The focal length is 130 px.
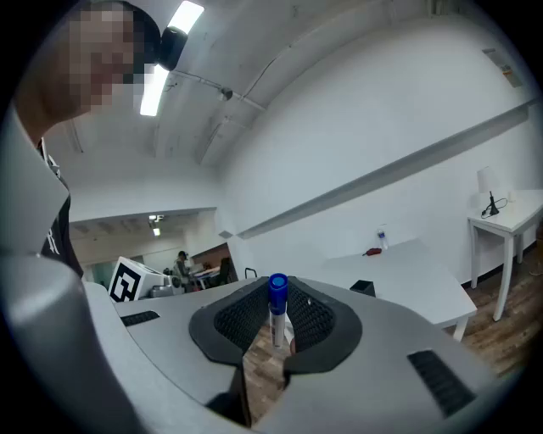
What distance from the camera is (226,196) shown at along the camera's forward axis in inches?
86.43

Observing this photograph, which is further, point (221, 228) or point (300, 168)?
point (221, 228)

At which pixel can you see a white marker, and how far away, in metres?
(277, 316), 0.104 metres

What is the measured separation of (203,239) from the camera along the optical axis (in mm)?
3327

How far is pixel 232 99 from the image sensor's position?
1.311 meters

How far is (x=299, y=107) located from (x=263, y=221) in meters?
1.458

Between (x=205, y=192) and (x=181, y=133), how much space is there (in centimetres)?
107.9

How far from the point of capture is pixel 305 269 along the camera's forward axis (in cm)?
151.8

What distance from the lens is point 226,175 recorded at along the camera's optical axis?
217.5cm

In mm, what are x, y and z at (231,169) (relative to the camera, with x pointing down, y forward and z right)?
(-764, 2063, -723)

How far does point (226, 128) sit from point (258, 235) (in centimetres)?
171.2

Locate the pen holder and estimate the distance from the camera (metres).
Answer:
(362, 287), 0.506 metres

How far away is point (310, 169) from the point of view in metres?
1.203

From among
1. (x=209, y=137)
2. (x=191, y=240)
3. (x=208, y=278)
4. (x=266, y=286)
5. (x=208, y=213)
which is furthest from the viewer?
(x=191, y=240)

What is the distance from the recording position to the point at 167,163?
177.3 centimetres

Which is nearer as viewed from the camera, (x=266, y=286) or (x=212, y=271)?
(x=266, y=286)

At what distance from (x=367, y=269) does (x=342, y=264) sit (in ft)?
0.980

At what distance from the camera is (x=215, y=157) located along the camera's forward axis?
2152 mm

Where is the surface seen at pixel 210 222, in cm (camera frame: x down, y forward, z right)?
(18.9, 289.1, -150.4)
